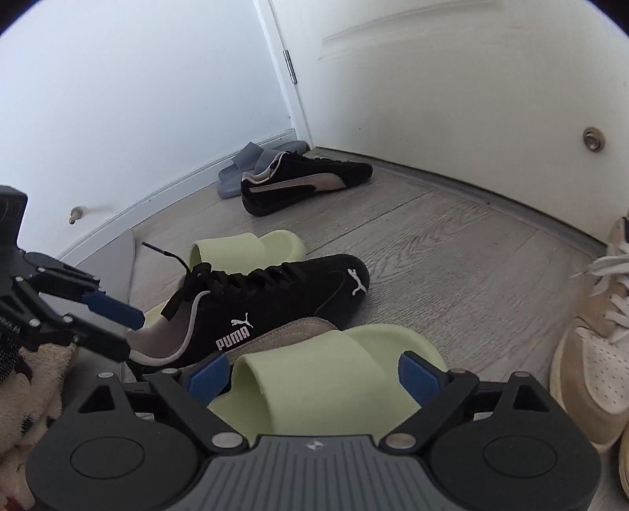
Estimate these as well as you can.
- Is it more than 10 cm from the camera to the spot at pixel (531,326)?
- yes
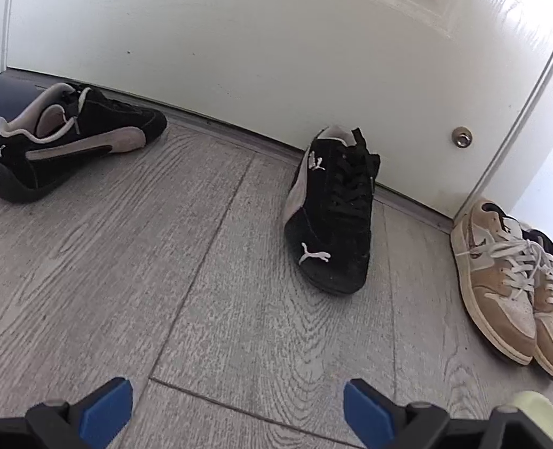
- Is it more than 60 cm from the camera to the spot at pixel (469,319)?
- no
